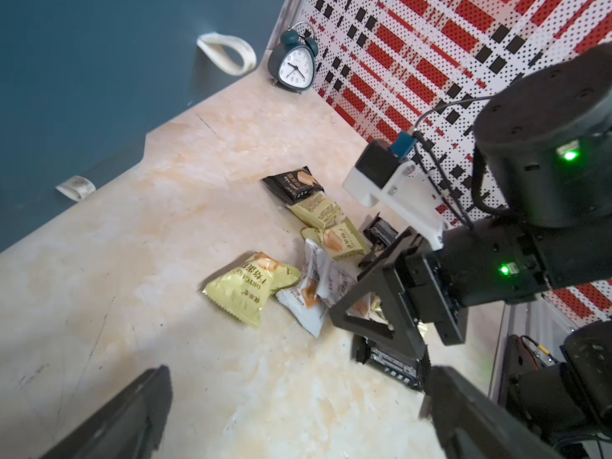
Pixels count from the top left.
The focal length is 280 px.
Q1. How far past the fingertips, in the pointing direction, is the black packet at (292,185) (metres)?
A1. 0.292

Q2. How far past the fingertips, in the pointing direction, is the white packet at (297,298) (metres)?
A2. 0.146

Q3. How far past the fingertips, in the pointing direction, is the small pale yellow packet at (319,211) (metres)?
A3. 0.255

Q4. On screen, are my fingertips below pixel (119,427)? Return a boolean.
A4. false

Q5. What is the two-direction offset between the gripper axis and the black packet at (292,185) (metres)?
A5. 0.007 to the left, 0.039 down

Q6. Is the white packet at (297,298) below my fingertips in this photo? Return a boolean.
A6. false

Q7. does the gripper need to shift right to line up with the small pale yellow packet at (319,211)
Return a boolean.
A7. true

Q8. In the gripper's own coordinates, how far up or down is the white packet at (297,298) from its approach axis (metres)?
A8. 0.092 down

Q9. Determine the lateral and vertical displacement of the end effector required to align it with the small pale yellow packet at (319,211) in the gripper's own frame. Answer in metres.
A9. 0.028 to the right, 0.057 down

